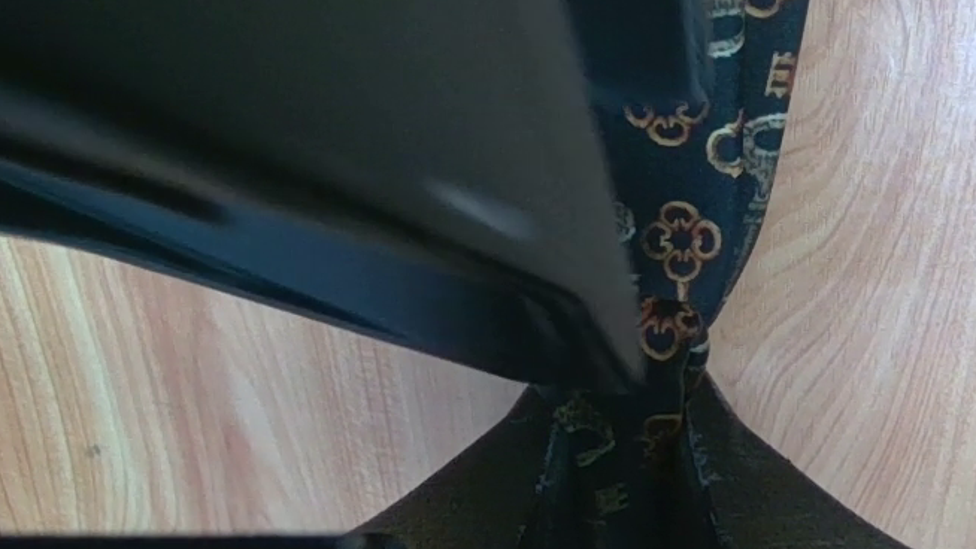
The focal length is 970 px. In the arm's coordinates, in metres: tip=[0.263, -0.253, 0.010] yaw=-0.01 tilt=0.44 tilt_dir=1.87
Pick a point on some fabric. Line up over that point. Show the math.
Fabric: pixel (694, 149)
Where the gripper would land: (626, 370)
Offset right in the picture ≈ 0.010 m
Offset up in the picture ≈ 0.040 m
Picture right, in the arm's axes = (cos(yaw), sin(yaw)) = (cos(-0.01), sin(-0.01)) = (1.000, -0.010)
Picture up, in the arm's axes = (-sin(yaw), cos(yaw)) = (0.010, 1.000)
Move = offset right × picture right + offset up × picture up = 0.010 × (1.000, -0.010) + 0.040 × (0.010, 1.000) = (0.010, 0.040) m
Target = tip + move = (0.263, -0.253) + (0.010, 0.040) = (0.273, -0.213) m
Distance to move = √(0.010² + 0.040²) = 0.041 m
Lined up before the move (within 0.02 m)? 0.041 ≥ 0.02, so no
